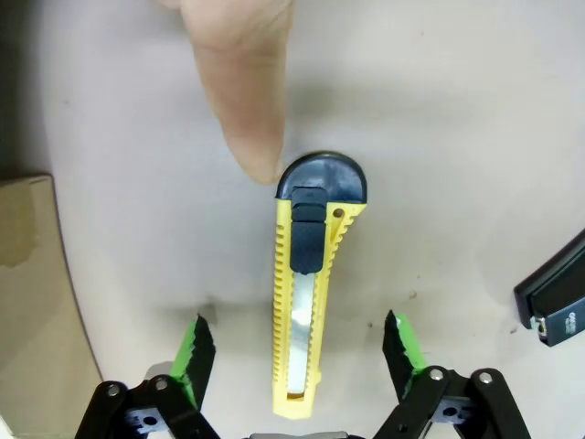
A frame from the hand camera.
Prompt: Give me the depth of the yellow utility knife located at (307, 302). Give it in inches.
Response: Roughly 5.9 in

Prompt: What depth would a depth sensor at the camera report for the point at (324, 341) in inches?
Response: Roughly 6.4 in

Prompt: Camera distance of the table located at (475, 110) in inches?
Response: Roughly 5.1 in

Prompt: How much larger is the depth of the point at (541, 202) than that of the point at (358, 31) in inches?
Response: Roughly 0.8 in

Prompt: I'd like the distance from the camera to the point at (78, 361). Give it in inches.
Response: Roughly 5.9 in

